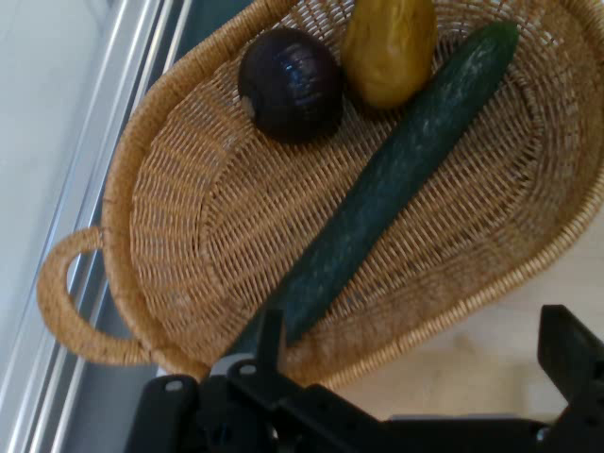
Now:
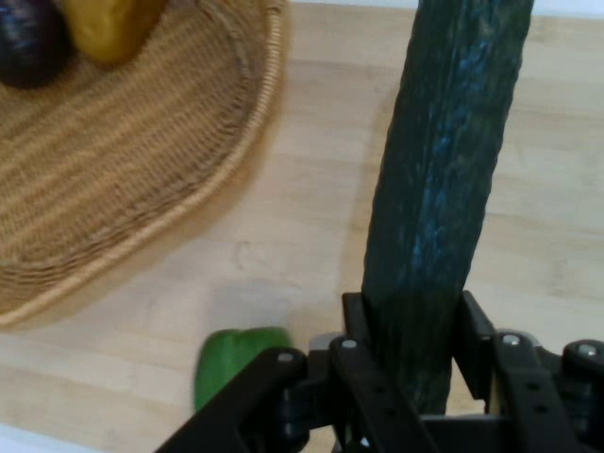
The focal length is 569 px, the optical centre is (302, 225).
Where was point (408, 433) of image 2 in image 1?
on the gripper
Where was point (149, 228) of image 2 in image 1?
[479, 297]
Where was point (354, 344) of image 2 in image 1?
on the gripper
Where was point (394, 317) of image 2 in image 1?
out of view
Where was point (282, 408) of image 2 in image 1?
moved
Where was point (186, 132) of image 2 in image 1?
[469, 186]
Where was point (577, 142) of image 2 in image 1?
out of view
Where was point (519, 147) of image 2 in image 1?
out of view
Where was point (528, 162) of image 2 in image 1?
out of view
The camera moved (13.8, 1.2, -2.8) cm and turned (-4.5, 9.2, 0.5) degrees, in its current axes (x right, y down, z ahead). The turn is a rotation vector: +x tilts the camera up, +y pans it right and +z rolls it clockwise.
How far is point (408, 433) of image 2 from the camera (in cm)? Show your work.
In image 1: it moves with the camera, so can't triangulate
Depth by eye ~ 9.7 cm
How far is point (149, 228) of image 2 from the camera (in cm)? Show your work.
In image 1: (479, 297)
Lens distortion: small
With the camera's turn undone = (479, 297) rotated by (4.5, -9.2, -0.5) degrees = (382, 249)
Shift in x = 382 - 149 = 233 px
Pixels from centre = 382 - 302 = 80 px
Depth = (focal length * move right - pixels from centre * move ahead) / shift = (569 * 13.8 - 80 * (-2.8)) / 233 = (7852.2 - (-224)) / 233 = 8076.2 / 233 = 34.7 cm
